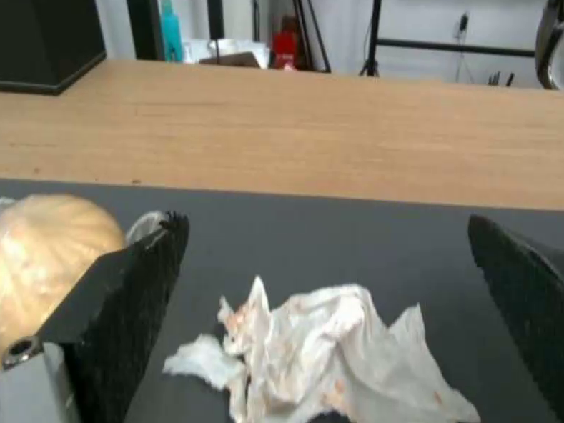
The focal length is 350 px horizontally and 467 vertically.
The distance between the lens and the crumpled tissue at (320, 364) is 170 millimeters.
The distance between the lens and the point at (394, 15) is 2493 millimeters.
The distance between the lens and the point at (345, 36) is 2584 millimeters.
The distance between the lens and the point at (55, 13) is 438 millimeters.
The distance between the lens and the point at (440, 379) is 173 millimeters.
